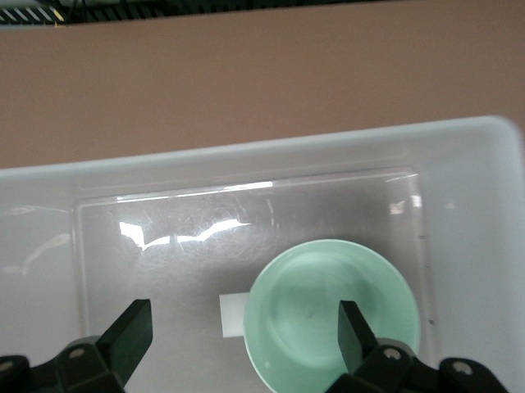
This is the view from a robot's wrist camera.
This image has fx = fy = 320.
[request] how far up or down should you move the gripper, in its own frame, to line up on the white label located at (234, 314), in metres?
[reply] 0.043 down
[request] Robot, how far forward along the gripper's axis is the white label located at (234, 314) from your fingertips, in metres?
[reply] 0.099
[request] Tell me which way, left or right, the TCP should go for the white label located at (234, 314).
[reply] left
